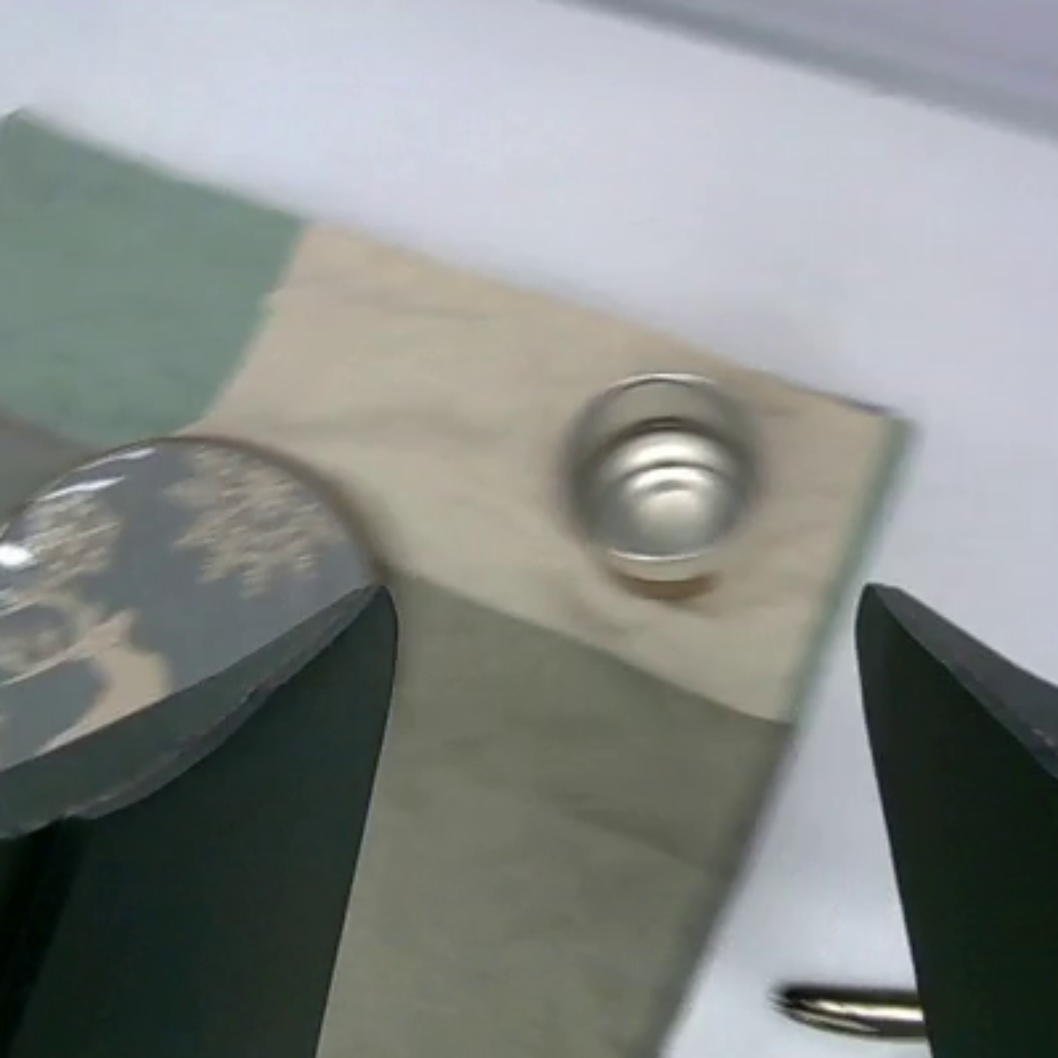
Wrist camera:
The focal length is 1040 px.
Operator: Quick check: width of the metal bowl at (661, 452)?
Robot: About 8.4 cm
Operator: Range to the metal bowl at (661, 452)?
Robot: About 46.6 cm
